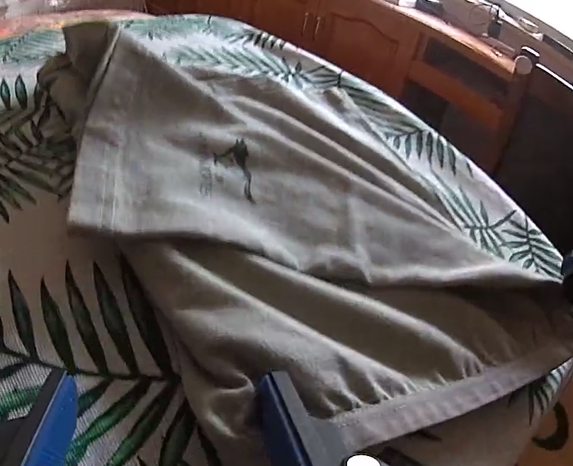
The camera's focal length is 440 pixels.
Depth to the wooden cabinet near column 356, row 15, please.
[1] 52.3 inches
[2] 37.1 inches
1
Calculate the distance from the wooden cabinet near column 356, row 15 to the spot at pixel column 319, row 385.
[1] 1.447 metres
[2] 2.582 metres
1
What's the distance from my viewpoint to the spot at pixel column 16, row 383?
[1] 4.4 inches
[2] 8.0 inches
1
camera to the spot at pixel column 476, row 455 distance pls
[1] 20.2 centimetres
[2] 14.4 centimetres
2
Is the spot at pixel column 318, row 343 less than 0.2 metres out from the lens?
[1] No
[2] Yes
2
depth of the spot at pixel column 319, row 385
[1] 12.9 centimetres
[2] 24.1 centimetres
1
